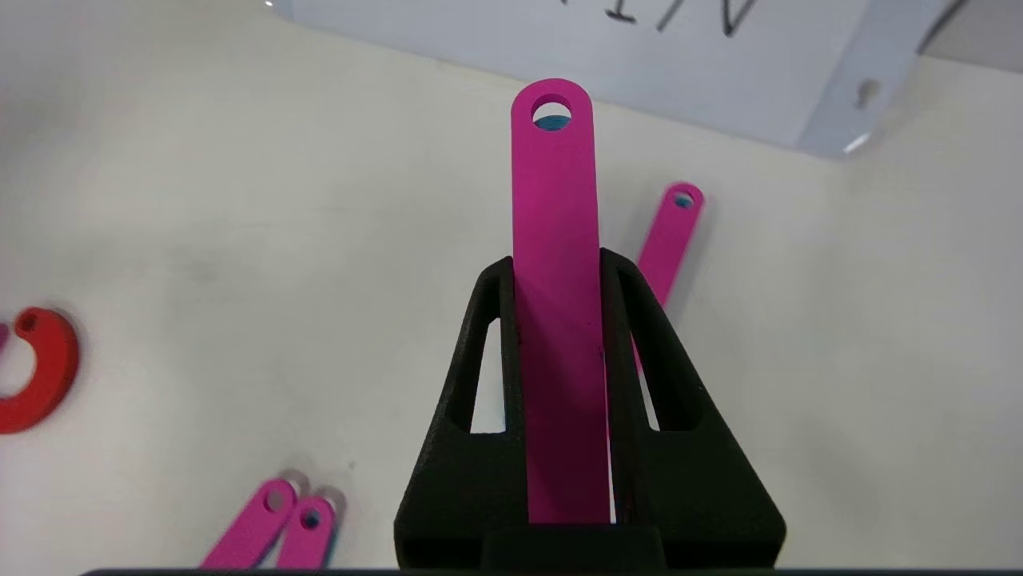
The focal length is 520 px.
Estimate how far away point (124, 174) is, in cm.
30.4
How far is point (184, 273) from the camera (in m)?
0.282
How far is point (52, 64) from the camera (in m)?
0.331
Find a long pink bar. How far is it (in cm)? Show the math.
Position in the image: (673, 226)
Edge pixels: (648, 234), (687, 248)
Size in the image = sqrt((687 - 648)^2 + (248 - 234)^2) = 41 px
True size ≈ 1.9 cm
Depth = focal length * true size / size in the image = 520 * 1.9 / 41 = 24.1 cm
